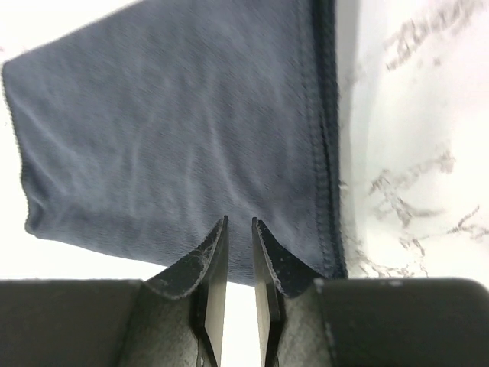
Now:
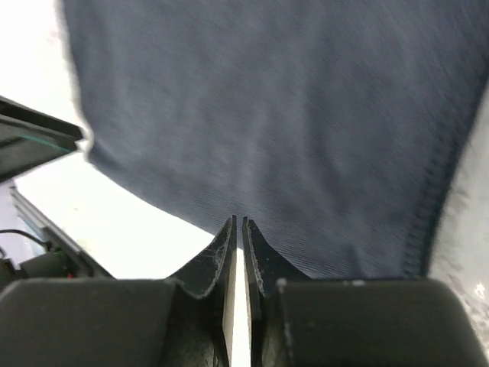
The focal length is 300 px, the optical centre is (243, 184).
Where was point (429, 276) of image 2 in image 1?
[343, 254]
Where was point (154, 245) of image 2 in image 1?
hidden
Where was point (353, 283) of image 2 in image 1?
on the gripper
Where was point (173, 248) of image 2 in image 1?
hidden
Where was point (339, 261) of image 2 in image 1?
hidden
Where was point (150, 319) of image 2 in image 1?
on the gripper
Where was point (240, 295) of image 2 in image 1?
hidden
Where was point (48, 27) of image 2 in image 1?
out of view
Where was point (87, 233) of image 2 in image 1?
hidden
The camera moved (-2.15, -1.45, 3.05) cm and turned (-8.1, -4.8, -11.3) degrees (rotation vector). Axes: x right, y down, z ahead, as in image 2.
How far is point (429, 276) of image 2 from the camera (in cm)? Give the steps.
In image 1: (343, 254)
Lens distortion: small
With the camera's turn undone = (343, 254) rotated by (8.1, 4.8, 11.3) degrees = (357, 233)
Shift in x = 357 - 429 = -72 px
Pixels from centre = 357 - 243 = 114 px
Depth = (focal length · move right - pixels from centre · move ahead) / shift = (300 · (-2.15) - 114 · 3.05) / (-72) = (-645 - 347.7) / (-72) = -992.7 / (-72) = 13.8 cm
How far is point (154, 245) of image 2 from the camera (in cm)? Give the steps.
In image 1: hidden, so can't triangulate
Depth ≈ 29.7 cm
